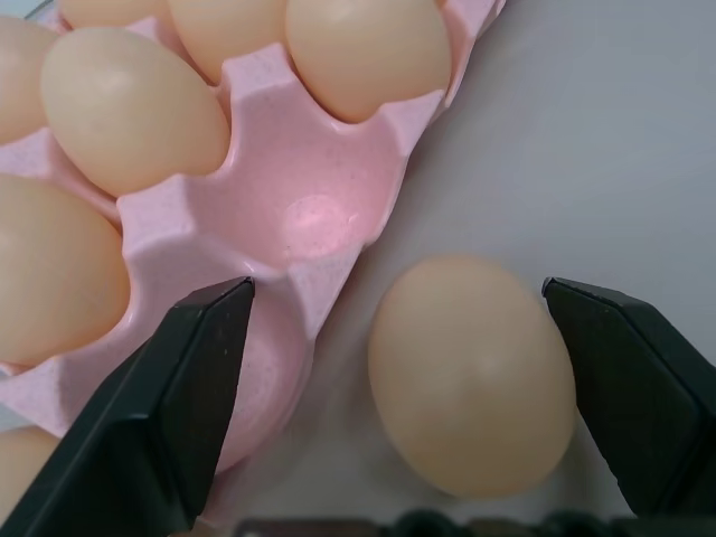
Estimate depth: the egg carton near (302,219).
12.5 centimetres

What depth would a depth sensor at the camera report for pixel (36,143)?
11.0 centimetres

In this picture, how far from the camera is pixel (327,160)?
12.2 centimetres

Tell me the distance from the camera to pixel (548,405).
7.6 centimetres

Of pixel (529,476) and pixel (300,222), which lies nearer to the camera?
pixel (529,476)

How much is the distance from pixel (267,194) to the egg carton near (302,219)?
1.2 centimetres

